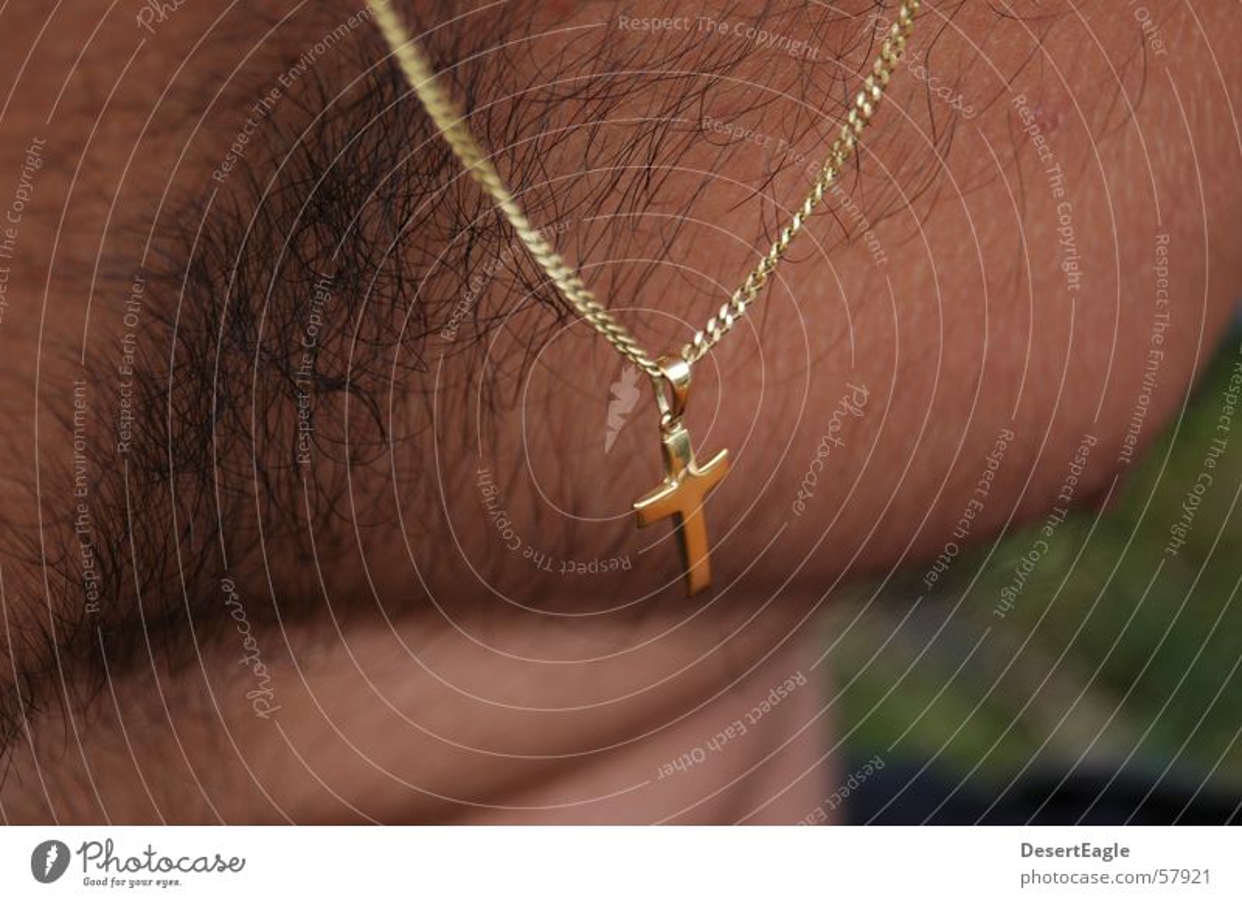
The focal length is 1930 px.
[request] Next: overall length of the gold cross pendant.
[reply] I'd say 0.025 m.
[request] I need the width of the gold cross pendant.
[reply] roughly 0.010 m
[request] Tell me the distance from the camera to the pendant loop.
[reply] About 0.205 m from the camera.
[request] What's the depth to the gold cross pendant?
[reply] Its depth is about 0.202 m.
